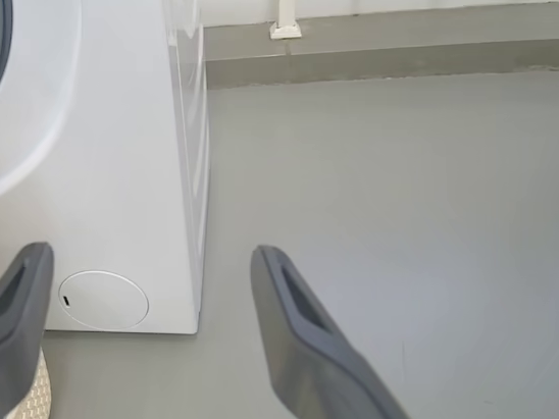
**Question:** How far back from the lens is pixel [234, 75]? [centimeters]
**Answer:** Maybe 115.4 centimetres.

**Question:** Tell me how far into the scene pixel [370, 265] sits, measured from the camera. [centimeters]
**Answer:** Approximately 73.9 centimetres.

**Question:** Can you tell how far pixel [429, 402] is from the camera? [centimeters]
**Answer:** Around 57.8 centimetres.

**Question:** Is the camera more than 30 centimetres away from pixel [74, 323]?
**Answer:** Yes

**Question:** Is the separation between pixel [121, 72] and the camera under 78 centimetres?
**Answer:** Yes

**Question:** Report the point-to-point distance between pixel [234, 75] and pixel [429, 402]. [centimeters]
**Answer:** About 80.3 centimetres apart.

